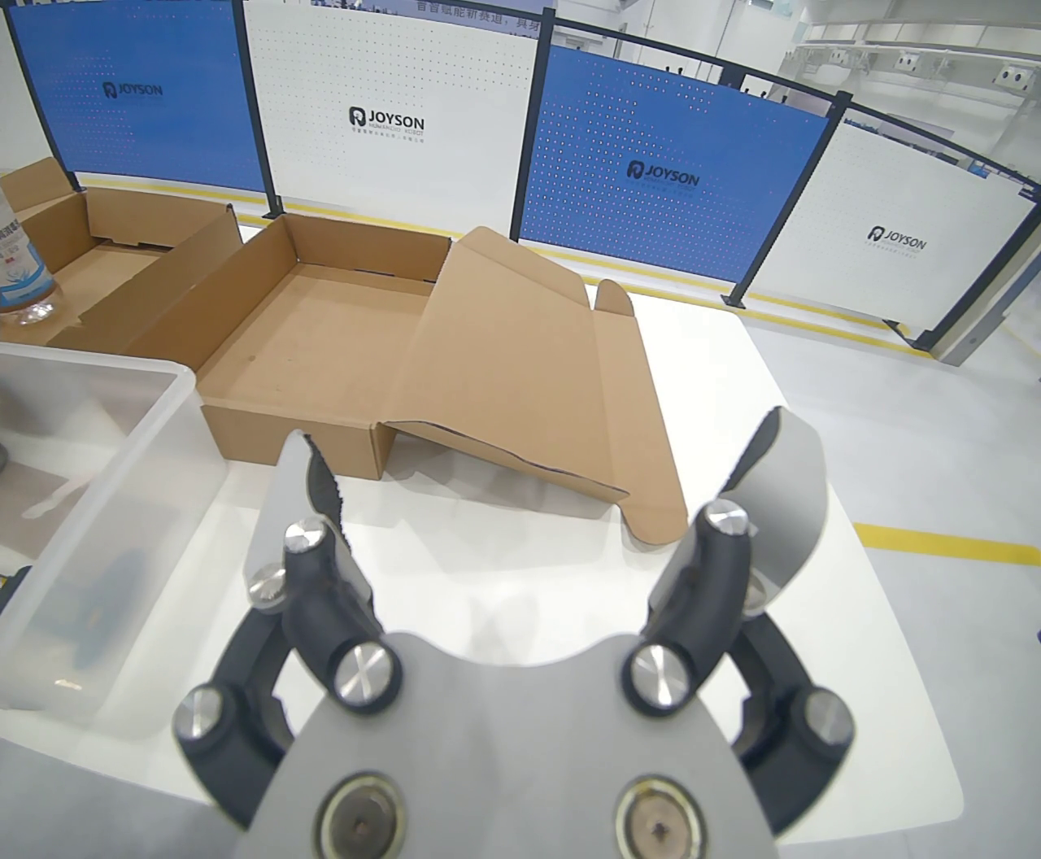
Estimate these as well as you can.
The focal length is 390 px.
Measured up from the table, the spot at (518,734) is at 21.8cm.
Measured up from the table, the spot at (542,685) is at 21.7cm.
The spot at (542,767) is 21.9cm above the table.
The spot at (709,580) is 22.2cm above the table.
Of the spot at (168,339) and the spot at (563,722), the spot at (168,339) is lower.
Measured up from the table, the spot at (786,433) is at 22.0cm.
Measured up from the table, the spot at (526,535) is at 0.0cm.
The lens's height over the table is 28.2cm.
